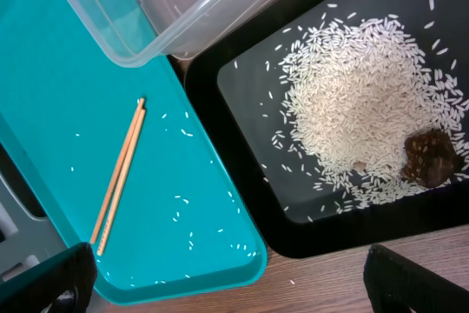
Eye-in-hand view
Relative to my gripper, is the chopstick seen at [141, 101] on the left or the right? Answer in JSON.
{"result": "left"}
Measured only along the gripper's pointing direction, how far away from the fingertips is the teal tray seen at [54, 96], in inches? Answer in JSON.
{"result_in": 10.5}
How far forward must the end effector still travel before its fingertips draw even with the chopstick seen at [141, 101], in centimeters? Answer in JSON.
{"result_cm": 21.5}
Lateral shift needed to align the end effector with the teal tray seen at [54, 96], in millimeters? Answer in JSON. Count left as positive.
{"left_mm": 214}
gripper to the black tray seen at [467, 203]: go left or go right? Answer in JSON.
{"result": "right"}
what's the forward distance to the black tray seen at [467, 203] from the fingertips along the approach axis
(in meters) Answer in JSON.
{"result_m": 0.103}
